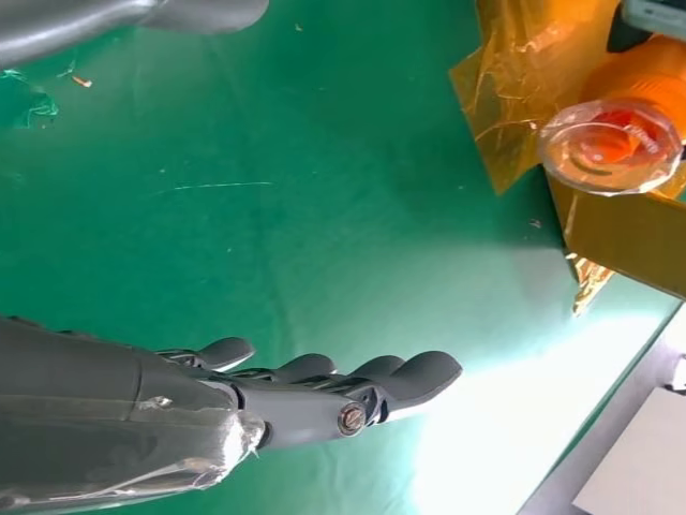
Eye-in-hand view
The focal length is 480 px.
depth from camera for the point at (560, 94) -> Approximately 33.6 cm.
What's nearer the camera in this picture, the point at (571, 250) or the point at (571, 49)? -> The point at (571, 49).
Can you tell how far the point at (629, 207) is from the camera? -> Approximately 33.2 cm.
distance camera the point at (645, 244) -> Approximately 33.9 cm.
Is the point at (677, 207) nearer than 20 cm to the camera or not? Write 1 for yes and 0 for no. -> 0
the depth at the point at (445, 424)? -> Approximately 35.6 cm.
